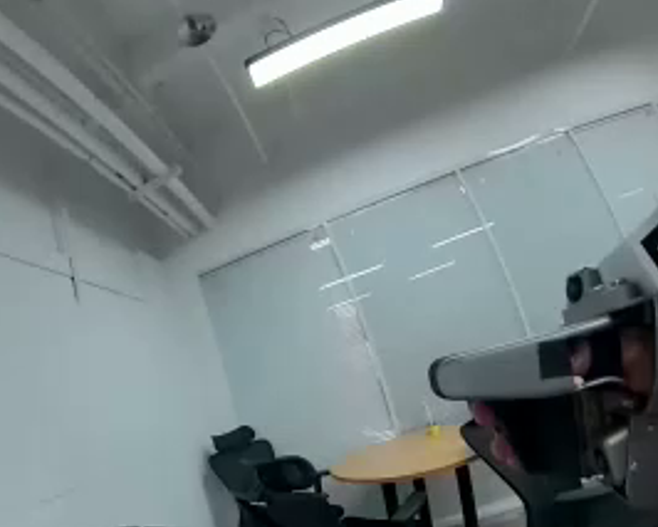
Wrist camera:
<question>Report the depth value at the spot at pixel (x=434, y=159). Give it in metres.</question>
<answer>3.035 metres.</answer>
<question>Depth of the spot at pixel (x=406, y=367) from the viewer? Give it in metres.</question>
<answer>2.584 metres.</answer>
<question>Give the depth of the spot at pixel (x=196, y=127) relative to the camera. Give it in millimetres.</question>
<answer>3197 millimetres.</answer>
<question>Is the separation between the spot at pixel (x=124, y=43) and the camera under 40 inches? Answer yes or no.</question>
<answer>No.</answer>
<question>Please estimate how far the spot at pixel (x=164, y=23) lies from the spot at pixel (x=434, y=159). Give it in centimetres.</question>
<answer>210.9 centimetres.</answer>
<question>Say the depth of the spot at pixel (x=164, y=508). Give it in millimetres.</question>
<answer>1507 millimetres.</answer>
